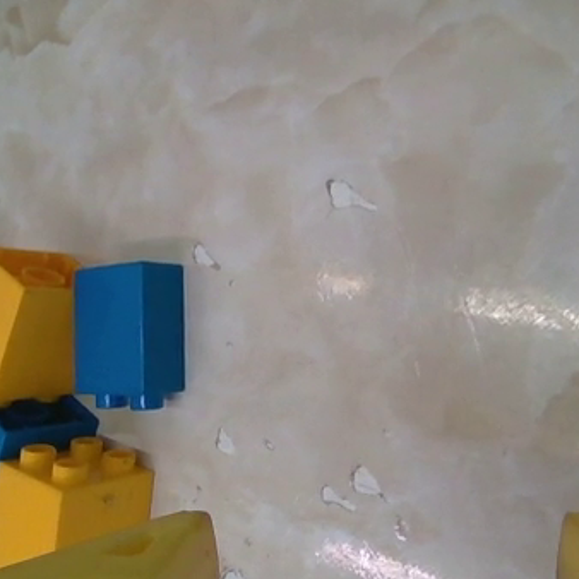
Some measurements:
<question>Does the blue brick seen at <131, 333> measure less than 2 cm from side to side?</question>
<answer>Nope</answer>
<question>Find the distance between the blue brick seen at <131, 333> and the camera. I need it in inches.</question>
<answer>I'd say 7.6 in.</answer>
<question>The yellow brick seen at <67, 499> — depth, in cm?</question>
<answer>It's roughly 18.2 cm from the lens.</answer>
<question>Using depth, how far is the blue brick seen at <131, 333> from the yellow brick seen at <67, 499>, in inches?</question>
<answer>Around 1.9 in, point to point.</answer>
